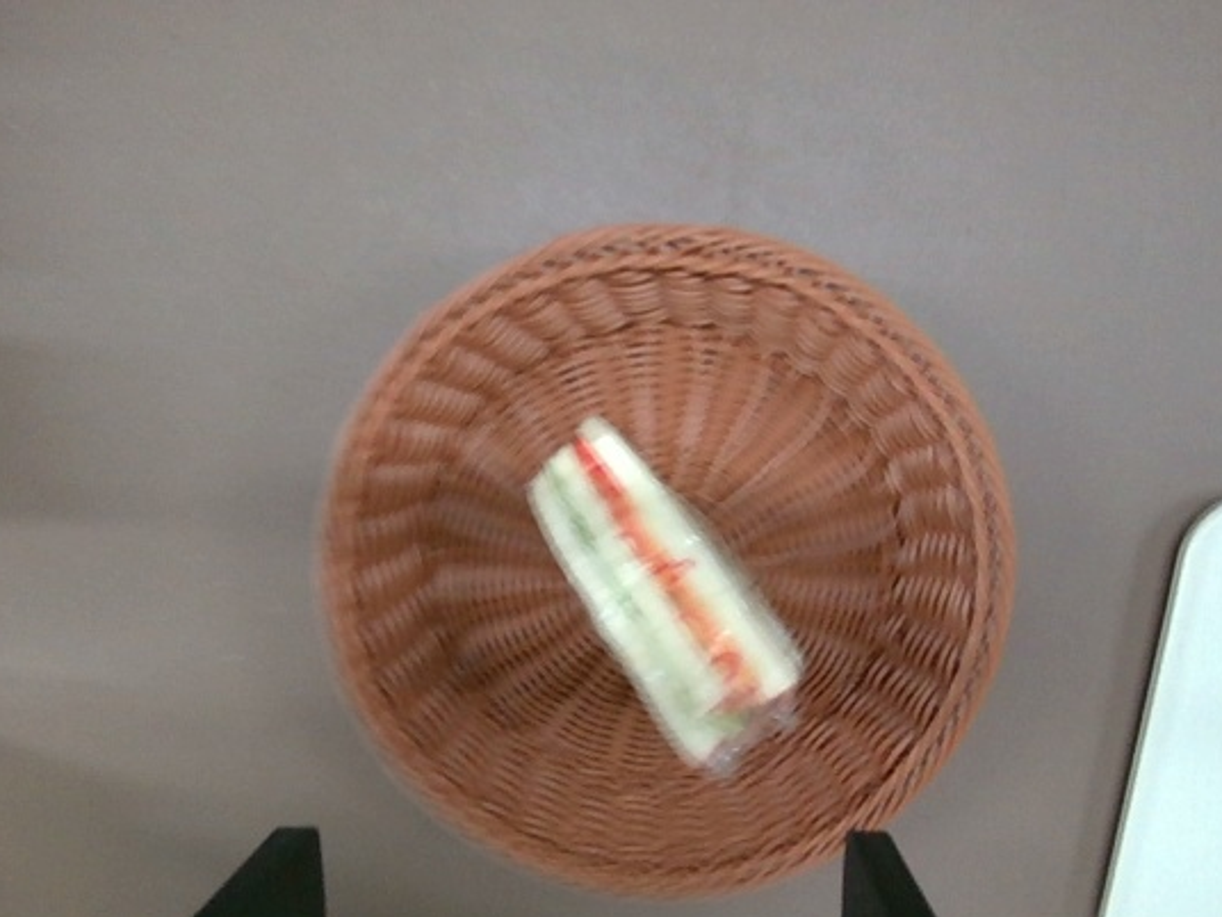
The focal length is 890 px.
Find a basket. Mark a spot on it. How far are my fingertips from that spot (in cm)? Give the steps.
Where the fingertips would meet: pixel (590, 842), depth ≈ 16.3 cm
Basket: pixel (778, 393), depth ≈ 39.7 cm
Forward = object depth − fingertip depth = 39.7 − 16.3 = 23.4 cm
Right of the fingertips ≈ 6.7 cm
Down from the fingertips ≈ -12.7 cm
Distance = √(forward² + right² + down²) = √(23.4² + 6.7² + (-12.7)²) = 27.5 cm
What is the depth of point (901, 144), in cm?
38.5
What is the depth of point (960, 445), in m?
0.354
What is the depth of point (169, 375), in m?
0.411
